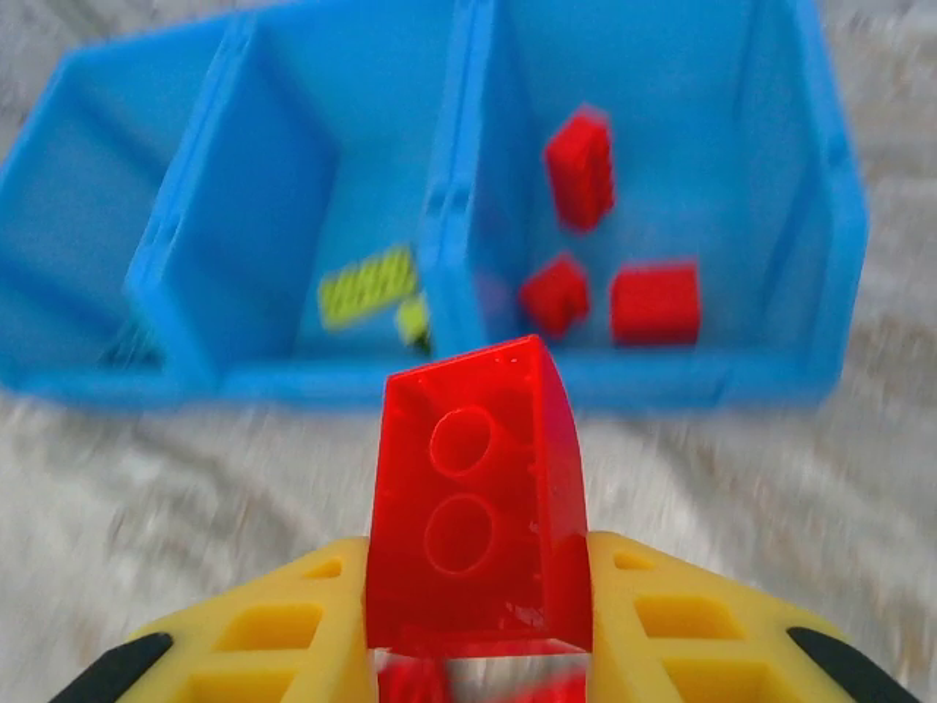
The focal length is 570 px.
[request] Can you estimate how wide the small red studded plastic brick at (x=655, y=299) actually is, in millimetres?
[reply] It measures about 42 millimetres.
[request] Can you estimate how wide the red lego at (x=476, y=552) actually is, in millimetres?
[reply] It measures about 34 millimetres.
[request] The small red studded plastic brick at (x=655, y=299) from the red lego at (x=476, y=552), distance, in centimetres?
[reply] They're about 22.9 centimetres apart.
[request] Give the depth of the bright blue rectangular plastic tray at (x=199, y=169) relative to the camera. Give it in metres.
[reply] Estimated at 0.300 metres.
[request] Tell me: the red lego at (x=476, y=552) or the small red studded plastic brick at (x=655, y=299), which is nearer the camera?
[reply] The red lego.
